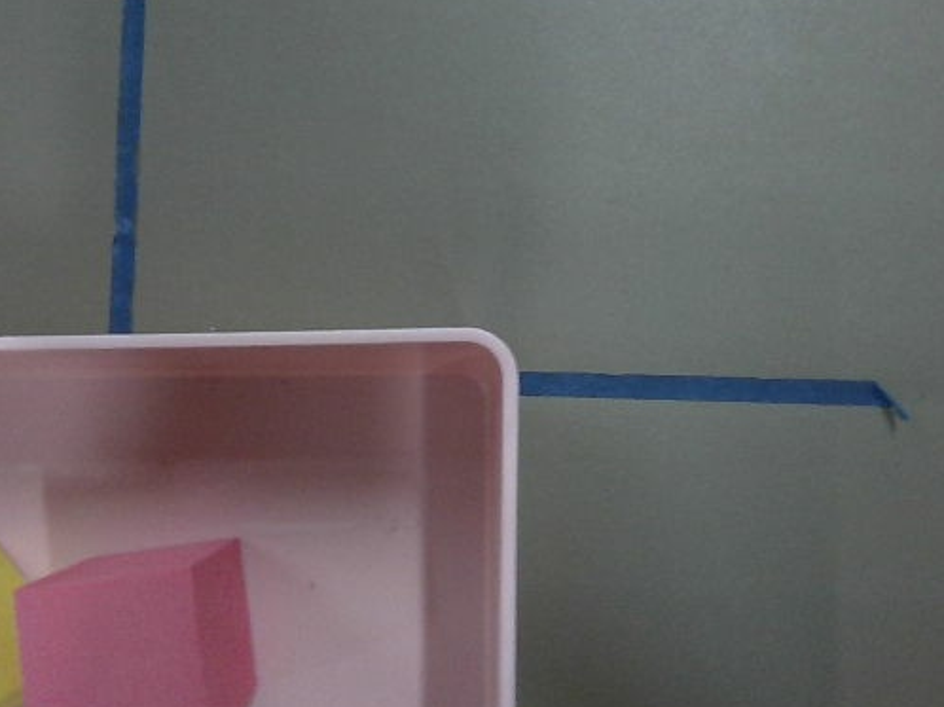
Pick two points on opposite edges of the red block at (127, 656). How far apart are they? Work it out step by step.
True size ≈ 7.9 cm
Opposite edges: (23, 670), (249, 640)
Size in the image = √((249 − 23)² + (670 − 640)²) = 228 px
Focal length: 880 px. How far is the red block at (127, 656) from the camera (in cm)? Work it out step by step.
Depth = focal length × true size / size in the image = 880 × 7.9 / 228 = 30.5 cm
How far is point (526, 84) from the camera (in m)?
0.363
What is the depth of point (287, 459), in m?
0.357
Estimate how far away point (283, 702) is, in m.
0.352
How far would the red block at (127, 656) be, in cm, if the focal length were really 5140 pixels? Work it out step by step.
Depth = focal length × true size / size in the image = 5140 × 7.9 / 228 = 178.1 cm
